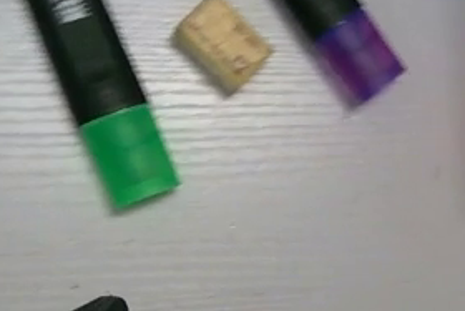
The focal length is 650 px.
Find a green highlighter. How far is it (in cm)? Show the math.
Position in the image: (107, 100)
Edge pixels: (57, 72), (120, 44)
Size in pixels = sqrt((120 - 57)^2 + (72 - 44)^2) = 69 px
True size ≈ 2.3 cm
Distance = focal length * true size / size in pixels = 650 * 2.3 / 69 = 21.7 cm
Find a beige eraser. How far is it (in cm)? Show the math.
Position in the image: (215, 34)
Edge pixels: (191, 12), (254, 74)
Size in pixels = sqrt((254 - 191)^2 + (74 - 12)^2) = 88 px
True size ≈ 3.2 cm
Distance = focal length * true size / size in pixels = 650 * 3.2 / 88 = 23.6 cm
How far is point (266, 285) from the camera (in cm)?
26.5
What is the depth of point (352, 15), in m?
0.26
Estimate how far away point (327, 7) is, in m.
0.26
